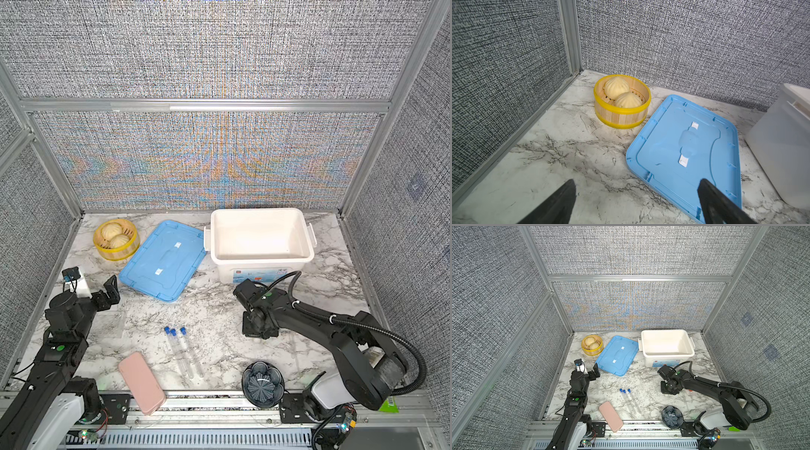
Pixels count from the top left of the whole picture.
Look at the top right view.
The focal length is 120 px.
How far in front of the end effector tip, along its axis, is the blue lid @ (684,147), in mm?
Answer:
The blue lid @ (684,147) is 196 mm ahead.
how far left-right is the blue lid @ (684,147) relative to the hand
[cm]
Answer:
Best guess: 13 cm right.
